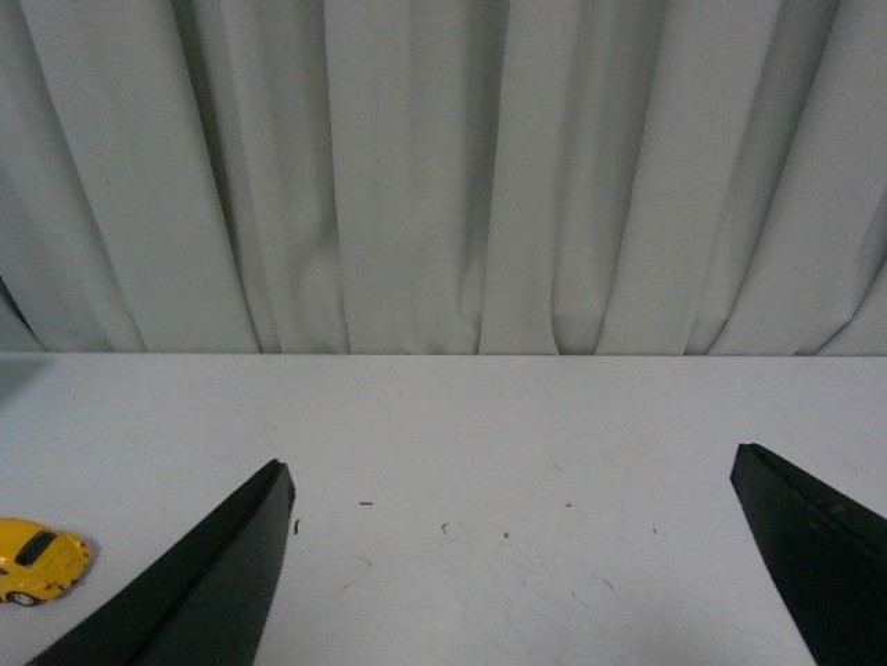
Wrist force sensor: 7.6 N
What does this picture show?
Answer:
A gripper's two dark fingers reach over a mostly bare white surface with a small yellow toy car at the left and pale curtains behind.
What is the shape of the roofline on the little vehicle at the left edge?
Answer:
Rounded and curved
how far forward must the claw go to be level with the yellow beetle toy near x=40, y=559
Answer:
15.1 centimeters
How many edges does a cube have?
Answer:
A cube has 12 edges.
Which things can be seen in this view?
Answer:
A yellow toy car, two dark gripper fingers, a white marked surface and a pale grey curtain.
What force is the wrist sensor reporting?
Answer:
The wrist sensor reports 7.6 N.
